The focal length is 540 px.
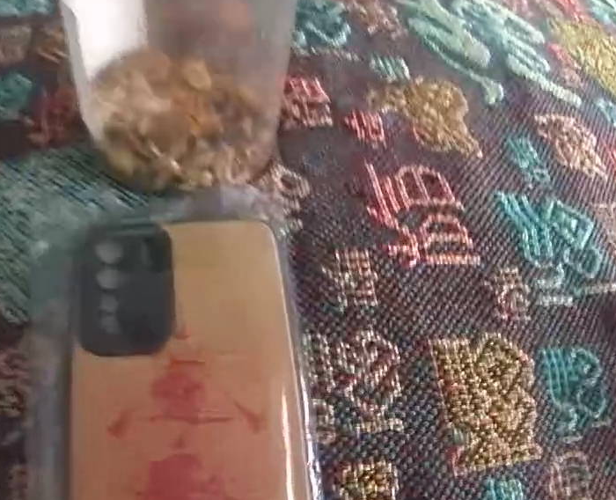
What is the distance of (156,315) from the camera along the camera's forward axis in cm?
17.4

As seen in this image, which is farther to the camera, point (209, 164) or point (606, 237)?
point (606, 237)

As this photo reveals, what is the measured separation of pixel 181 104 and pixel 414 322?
113mm

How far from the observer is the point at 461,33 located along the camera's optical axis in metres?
0.321

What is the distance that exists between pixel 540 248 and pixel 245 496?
6.54 inches

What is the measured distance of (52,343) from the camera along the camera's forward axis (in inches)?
6.66

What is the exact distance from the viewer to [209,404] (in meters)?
0.161

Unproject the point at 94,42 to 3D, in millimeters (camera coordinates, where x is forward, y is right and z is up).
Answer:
(161, -65, 71)

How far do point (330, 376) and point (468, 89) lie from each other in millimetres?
192

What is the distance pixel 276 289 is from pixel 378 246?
49mm

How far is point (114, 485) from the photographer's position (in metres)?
0.141

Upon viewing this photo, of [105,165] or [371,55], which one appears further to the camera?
[371,55]

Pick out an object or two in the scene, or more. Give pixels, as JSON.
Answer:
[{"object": "clear plastic bag", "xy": [187, 478]}, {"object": "clear black-lidded jar", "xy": [178, 38]}]

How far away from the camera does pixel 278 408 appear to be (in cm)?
16.5

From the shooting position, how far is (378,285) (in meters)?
0.204

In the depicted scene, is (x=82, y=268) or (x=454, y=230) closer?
(x=82, y=268)

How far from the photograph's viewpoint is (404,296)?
205mm

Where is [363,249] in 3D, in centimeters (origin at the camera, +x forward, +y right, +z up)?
(21.1, 2.2, 0.1)
